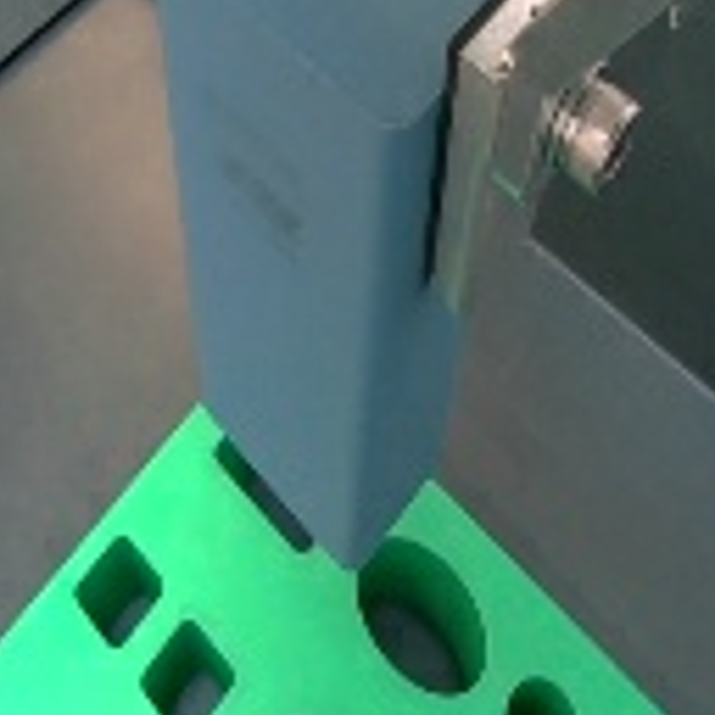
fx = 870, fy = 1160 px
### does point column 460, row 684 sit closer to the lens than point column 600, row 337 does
yes

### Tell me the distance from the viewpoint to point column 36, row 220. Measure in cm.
Depth: 46.7 cm.

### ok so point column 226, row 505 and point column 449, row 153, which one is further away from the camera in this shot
Probably point column 226, row 505.

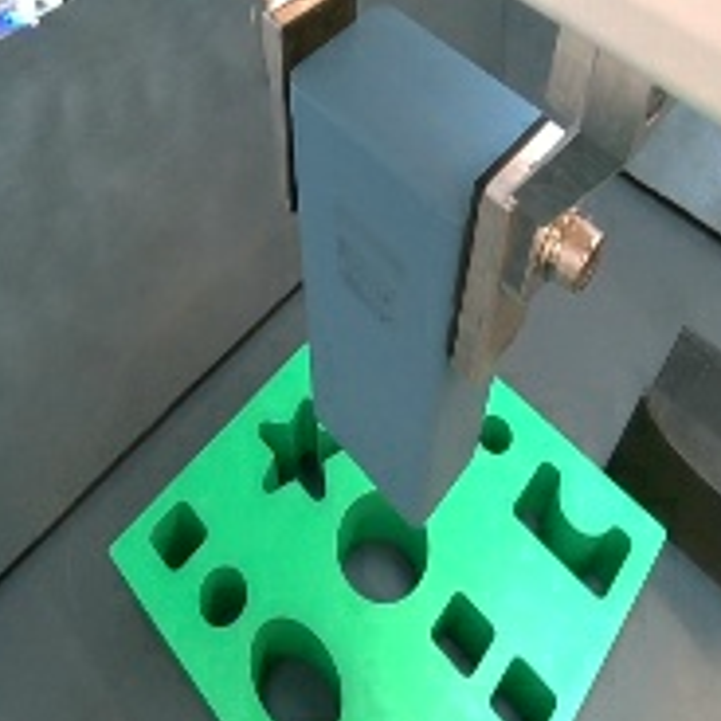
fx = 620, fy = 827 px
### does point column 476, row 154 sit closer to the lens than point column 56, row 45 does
yes

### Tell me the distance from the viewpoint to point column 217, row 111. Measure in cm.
Depth: 42.1 cm.

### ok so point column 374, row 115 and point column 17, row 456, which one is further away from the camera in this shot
Probably point column 17, row 456.

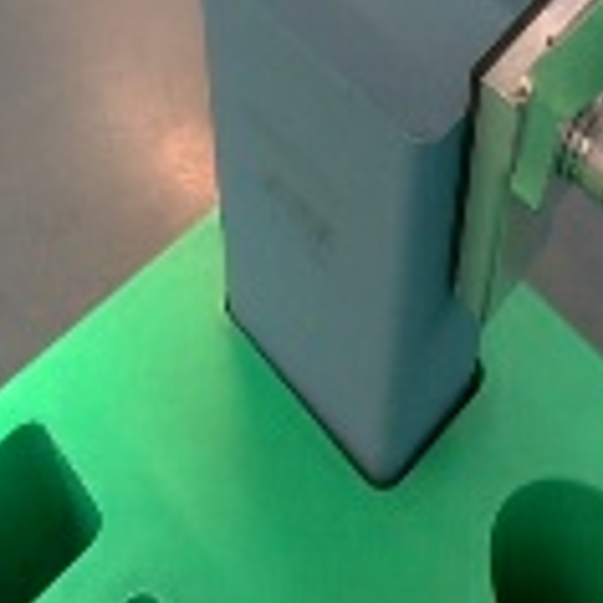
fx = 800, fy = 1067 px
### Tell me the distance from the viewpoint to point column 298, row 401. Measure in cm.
Depth: 16.6 cm.

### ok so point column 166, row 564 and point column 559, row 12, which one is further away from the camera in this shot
Probably point column 166, row 564.

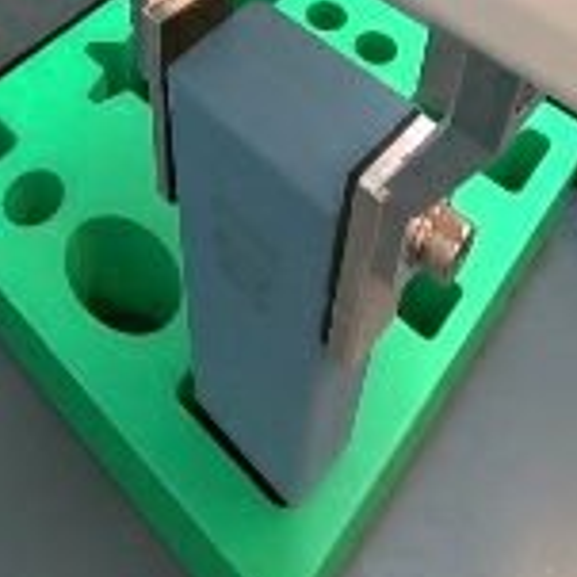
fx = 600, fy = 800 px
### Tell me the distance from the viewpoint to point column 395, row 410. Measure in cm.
Depth: 21.3 cm.

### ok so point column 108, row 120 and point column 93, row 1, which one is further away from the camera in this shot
Probably point column 93, row 1.

